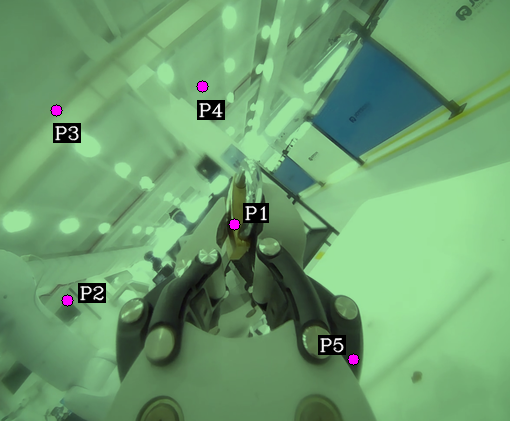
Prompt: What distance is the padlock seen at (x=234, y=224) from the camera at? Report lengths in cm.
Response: 14

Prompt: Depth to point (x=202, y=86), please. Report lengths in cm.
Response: 471

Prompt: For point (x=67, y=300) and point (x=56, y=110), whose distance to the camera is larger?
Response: point (x=67, y=300)

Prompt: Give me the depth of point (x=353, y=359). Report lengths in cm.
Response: 7

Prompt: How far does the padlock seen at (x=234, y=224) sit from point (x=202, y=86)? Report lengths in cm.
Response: 558

